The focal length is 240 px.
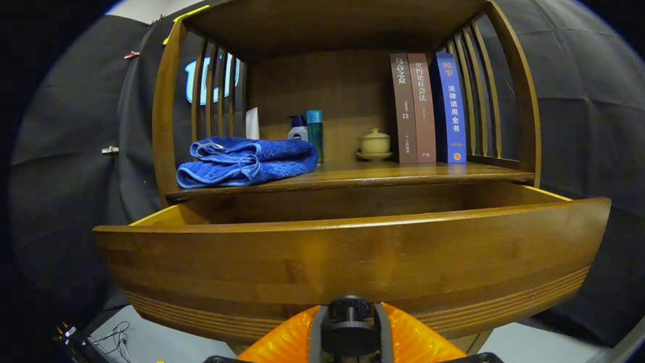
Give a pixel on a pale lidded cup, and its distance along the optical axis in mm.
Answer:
(374, 143), 488 mm

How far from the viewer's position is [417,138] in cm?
41.5

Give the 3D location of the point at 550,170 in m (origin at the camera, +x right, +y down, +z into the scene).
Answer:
(0.779, -0.083, 0.535)

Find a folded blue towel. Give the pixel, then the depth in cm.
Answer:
[246, 160], 28.8 cm

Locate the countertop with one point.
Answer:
(355,173)

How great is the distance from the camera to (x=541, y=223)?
109mm

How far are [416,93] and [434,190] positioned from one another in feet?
0.712

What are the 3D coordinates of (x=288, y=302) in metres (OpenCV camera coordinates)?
(-0.025, 0.091, 0.137)

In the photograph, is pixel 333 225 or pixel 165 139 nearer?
pixel 333 225

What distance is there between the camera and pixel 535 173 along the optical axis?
8.74 inches

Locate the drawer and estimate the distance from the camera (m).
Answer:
(348, 262), 0.129 m

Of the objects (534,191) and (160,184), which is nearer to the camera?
(534,191)

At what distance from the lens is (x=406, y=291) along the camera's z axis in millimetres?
127

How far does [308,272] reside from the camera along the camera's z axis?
133 millimetres

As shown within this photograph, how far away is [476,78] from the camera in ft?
1.135

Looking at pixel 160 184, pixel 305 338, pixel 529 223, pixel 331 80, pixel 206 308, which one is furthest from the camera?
pixel 331 80

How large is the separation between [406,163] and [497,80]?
0.761 metres

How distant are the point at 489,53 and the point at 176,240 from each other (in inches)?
47.48

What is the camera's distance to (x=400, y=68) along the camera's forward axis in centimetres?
39.8

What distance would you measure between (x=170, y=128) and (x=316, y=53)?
45.3 centimetres

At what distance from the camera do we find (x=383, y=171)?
0.323 m
